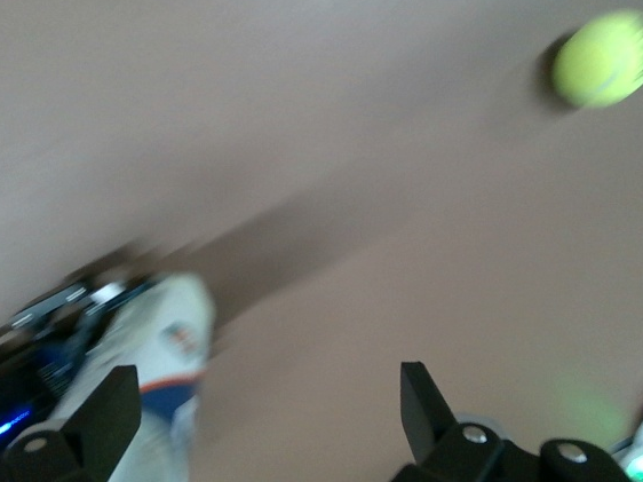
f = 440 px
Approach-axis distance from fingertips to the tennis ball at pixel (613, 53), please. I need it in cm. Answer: roughly 19.5 cm
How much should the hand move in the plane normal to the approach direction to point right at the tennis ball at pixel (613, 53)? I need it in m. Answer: right by 0.257 m and up by 0.159 m
